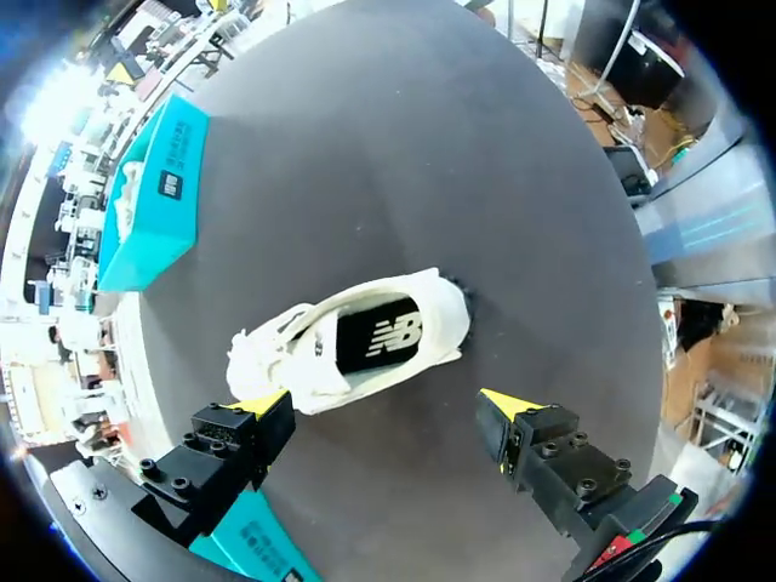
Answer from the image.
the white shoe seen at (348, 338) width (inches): 3.1
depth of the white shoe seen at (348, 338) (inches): 9.4
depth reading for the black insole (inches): 9.1
